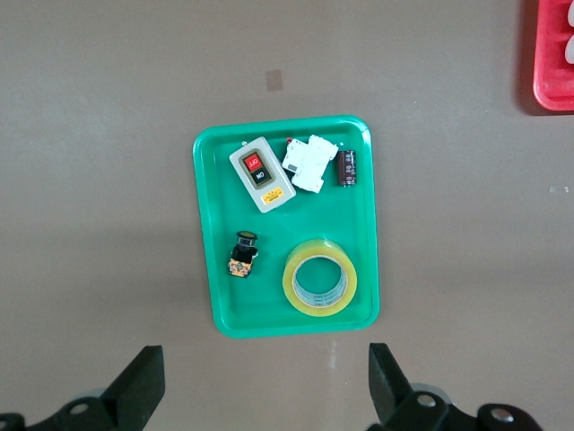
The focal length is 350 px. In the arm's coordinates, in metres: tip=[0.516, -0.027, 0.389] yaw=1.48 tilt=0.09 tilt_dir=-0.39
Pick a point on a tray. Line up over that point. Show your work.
Tray: at (252, 307)
Going straight down, the gripper lands at: (289, 216)
Offset right in the picture ≈ -0.065 m
Offset up in the picture ≈ -0.151 m
Picture right, in the arm's axes = (cos(yaw), sin(yaw)) = (cos(1.48), sin(1.48)) = (0.091, 0.996)
Picture up, in the arm's axes = (-sin(yaw), cos(yaw)) = (-0.996, 0.091)
Move = offset right * picture right + offset up * picture up = -0.065 * (0.091, 0.996) + (-0.151) * (-0.996, 0.091) = (0.144, -0.078) m
New position = tip + move = (0.516, -0.027) + (0.144, -0.078) = (0.660, -0.105) m
Length of the move = sqrt(0.144^2 + (-0.078)^2) = 0.164 m
Lined up before moving (within 0.02 m)? 0.164 >= 0.02, so no
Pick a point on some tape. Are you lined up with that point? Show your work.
Tape: at (329, 303)
Going straight down, the gripper lands at: (289, 216)
Offset right in the picture ≈ 0.060 m
Offset up in the picture ≈ -0.127 m
Picture right, in the arm's axes = (cos(yaw), sin(yaw)) = (cos(1.48), sin(1.48)) = (0.091, 0.996)
Picture up, in the arm's axes = (-sin(yaw), cos(yaw)) = (-0.996, 0.091)
Move = offset right * picture right + offset up * picture up = 0.060 * (0.091, 0.996) + (-0.127) * (-0.996, 0.091) = (0.132, 0.048) m
New position = tip + move = (0.516, -0.027) + (0.132, 0.048) = (0.648, 0.021) m
Length of the move = sqrt(0.132^2 + 0.048^2) = 0.140 m
Lined up (within 0.02 m)? 0.140 >= 0.02, so no
